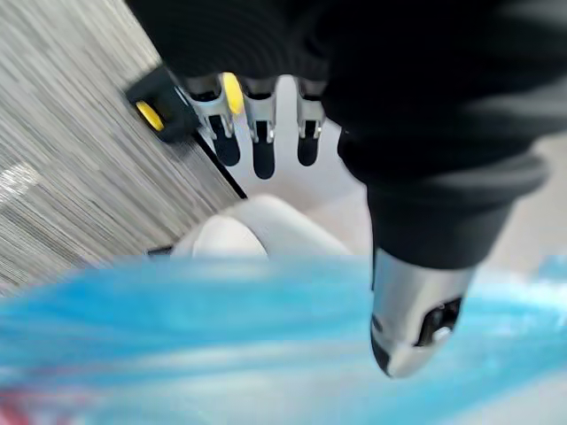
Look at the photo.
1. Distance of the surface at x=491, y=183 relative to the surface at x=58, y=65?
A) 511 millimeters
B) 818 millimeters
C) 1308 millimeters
C
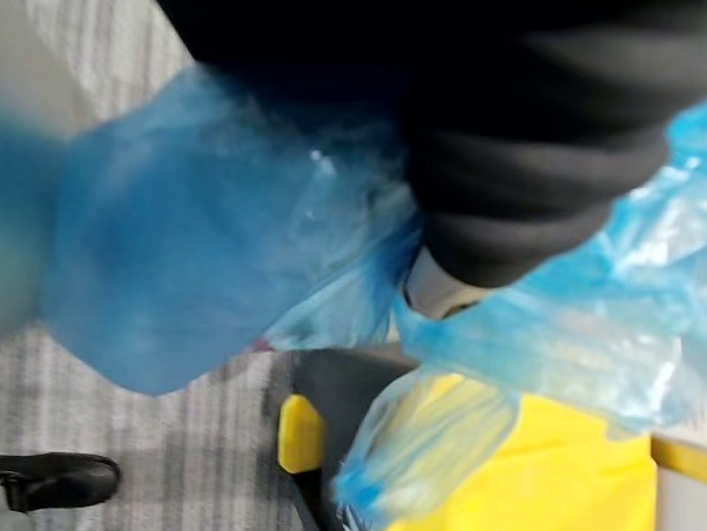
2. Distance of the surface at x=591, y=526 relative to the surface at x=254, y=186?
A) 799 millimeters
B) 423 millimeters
B
